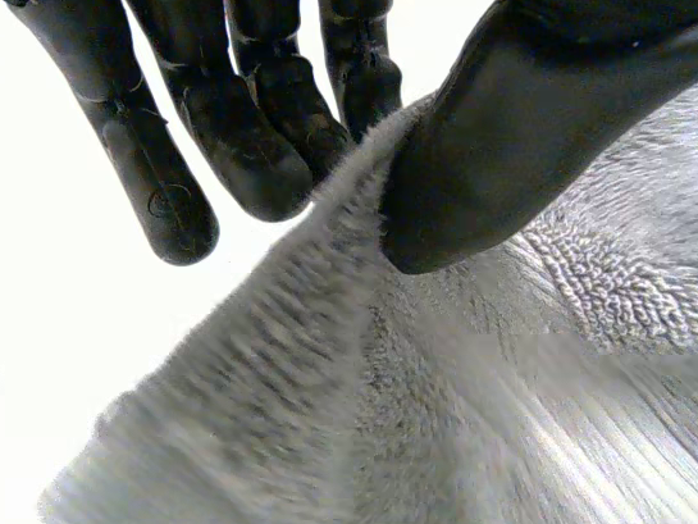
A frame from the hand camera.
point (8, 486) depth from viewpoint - 365 mm
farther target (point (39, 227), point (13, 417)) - point (39, 227)
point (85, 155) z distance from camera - 549 mm
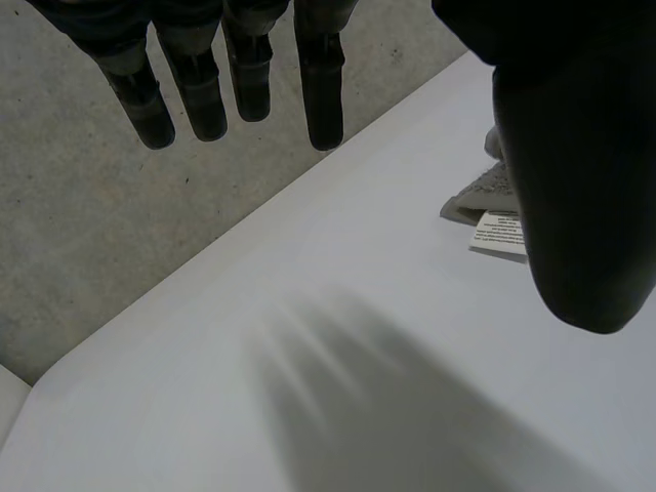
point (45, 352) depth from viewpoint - 578 mm
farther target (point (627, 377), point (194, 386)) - point (194, 386)
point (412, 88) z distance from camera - 726 mm
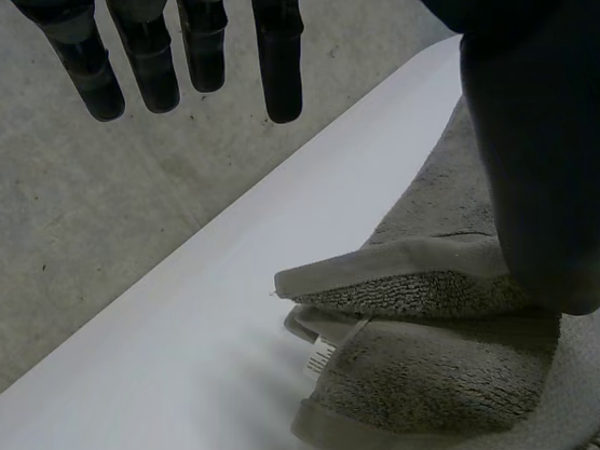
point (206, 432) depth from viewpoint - 313 mm
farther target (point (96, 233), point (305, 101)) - point (305, 101)
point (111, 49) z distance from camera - 602 mm
